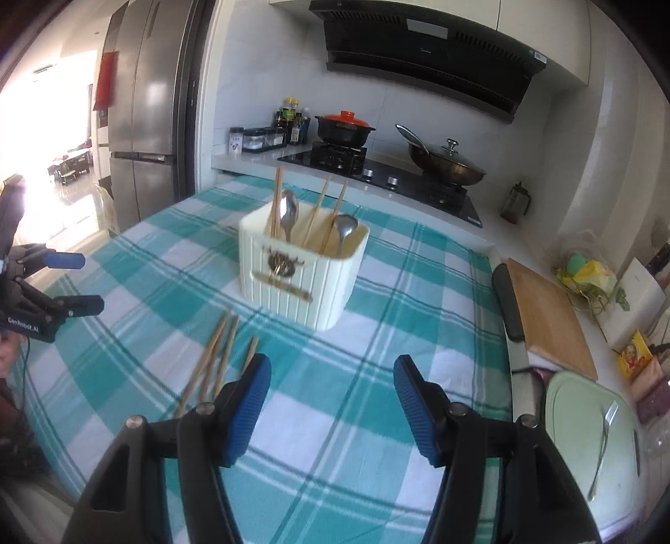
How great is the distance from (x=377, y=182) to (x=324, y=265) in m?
0.627

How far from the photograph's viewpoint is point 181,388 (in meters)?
0.254

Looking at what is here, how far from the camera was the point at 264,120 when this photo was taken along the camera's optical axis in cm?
99.4

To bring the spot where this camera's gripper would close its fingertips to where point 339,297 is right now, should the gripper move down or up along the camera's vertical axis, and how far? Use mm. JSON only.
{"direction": "up", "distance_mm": 26}

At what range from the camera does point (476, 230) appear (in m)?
0.679

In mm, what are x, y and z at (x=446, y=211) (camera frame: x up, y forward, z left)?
(249, 736, -368)

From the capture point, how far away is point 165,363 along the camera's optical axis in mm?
272

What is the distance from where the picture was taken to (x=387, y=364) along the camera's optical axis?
1.121 ft

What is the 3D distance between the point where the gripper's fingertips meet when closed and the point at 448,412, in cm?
6.9

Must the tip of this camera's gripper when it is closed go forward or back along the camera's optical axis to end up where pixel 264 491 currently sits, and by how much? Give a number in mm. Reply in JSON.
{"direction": "forward", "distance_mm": 62}

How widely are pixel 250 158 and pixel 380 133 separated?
652 mm

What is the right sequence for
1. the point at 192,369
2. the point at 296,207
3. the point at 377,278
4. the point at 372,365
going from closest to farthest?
the point at 192,369, the point at 372,365, the point at 296,207, the point at 377,278

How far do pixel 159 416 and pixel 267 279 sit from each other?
0.753ft

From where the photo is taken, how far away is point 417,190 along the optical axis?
83.9 centimetres

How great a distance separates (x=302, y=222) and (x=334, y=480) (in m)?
0.364

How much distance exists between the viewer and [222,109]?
0.727 m

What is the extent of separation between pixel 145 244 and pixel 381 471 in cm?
58.6

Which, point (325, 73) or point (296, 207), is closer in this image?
point (296, 207)

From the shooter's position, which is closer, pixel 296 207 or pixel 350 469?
pixel 350 469

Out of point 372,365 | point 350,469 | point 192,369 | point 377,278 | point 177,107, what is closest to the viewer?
point 350,469

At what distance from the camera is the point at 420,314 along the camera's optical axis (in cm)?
43.1

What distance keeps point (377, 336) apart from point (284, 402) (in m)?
0.171

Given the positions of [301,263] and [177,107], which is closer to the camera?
[301,263]

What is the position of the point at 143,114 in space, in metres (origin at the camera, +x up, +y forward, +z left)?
(0.820, 0.739, 0.877)

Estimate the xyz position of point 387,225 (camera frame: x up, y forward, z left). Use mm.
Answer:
(175, 679, -155)

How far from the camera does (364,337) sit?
0.373m

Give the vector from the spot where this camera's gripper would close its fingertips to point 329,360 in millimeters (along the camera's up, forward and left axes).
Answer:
(-57, 203, 3)
